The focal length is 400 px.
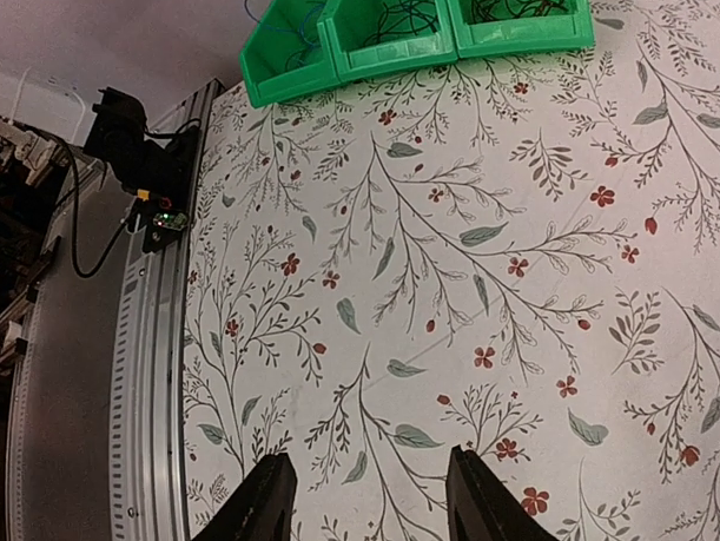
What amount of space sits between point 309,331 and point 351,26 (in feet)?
1.01

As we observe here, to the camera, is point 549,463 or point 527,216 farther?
point 527,216

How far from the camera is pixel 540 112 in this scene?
0.930ft

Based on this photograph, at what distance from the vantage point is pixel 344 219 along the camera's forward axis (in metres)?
0.33

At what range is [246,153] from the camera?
439 mm

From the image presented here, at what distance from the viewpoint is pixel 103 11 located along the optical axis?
1.456 ft

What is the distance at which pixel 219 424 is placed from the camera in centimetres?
30.4

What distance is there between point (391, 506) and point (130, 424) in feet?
0.96

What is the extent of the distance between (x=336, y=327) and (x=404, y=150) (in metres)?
0.16

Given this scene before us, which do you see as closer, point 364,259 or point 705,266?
point 705,266

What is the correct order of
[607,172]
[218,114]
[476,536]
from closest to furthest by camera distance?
[476,536] → [607,172] → [218,114]

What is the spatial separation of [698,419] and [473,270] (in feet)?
0.57

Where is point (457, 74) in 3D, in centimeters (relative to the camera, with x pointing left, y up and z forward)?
(-9.2, 18.4, 34.0)

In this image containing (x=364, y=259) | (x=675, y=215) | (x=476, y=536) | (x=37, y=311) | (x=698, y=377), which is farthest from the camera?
(x=37, y=311)

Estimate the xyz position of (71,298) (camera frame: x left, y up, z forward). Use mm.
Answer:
(466, -47, 533)

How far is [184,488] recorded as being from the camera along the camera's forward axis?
0.963ft

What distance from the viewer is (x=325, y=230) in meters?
0.33

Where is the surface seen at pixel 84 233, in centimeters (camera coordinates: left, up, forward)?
(49.3, 6.4, 60.0)

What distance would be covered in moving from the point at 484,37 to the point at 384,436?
321mm

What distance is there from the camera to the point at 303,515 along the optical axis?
0.790 ft

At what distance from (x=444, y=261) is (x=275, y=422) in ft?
0.56

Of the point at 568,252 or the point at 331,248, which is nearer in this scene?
the point at 568,252

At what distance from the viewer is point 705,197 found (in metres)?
0.20
